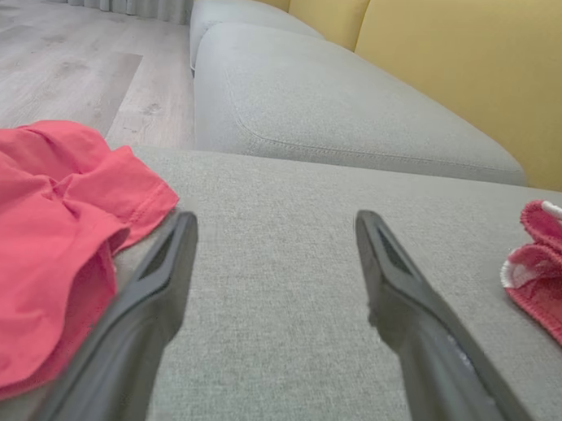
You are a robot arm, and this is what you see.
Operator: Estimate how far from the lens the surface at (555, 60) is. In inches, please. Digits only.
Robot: 28.7
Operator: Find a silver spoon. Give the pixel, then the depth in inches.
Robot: silver spoon not visible
